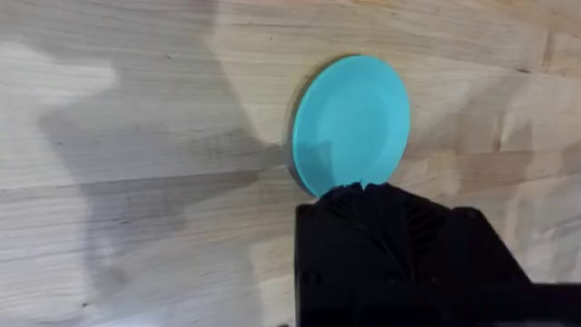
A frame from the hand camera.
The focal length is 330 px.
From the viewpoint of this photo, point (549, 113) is 42.0 cm away.
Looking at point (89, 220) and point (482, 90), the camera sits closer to point (89, 220).
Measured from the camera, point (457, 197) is 36.5 cm away.
